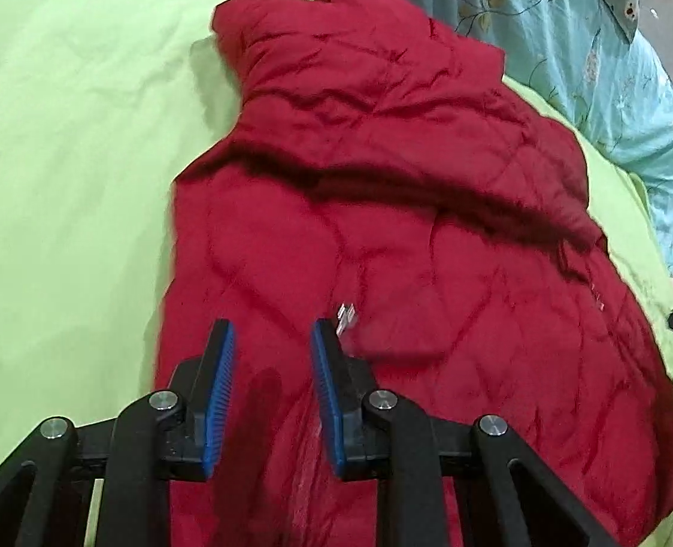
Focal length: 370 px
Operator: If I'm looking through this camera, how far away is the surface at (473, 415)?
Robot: 7.3 in
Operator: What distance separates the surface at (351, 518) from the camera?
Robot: 5.2 in
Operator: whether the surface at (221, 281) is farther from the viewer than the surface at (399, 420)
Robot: yes
